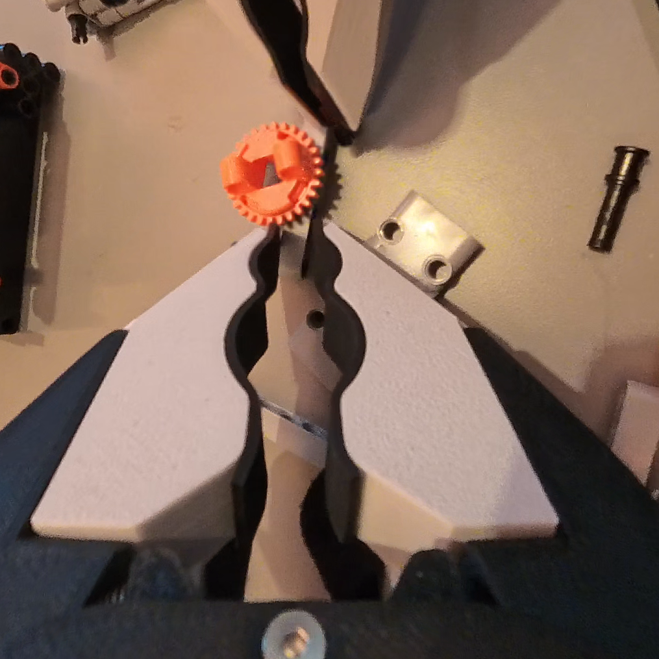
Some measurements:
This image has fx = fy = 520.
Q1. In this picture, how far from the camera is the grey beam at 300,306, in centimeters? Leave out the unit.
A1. 15.7

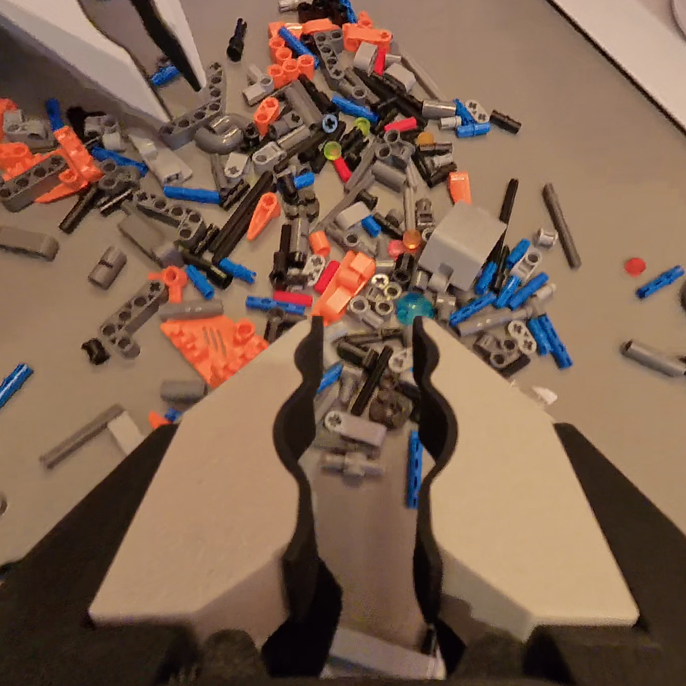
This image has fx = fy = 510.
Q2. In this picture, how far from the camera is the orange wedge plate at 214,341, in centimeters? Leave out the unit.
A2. 20.4

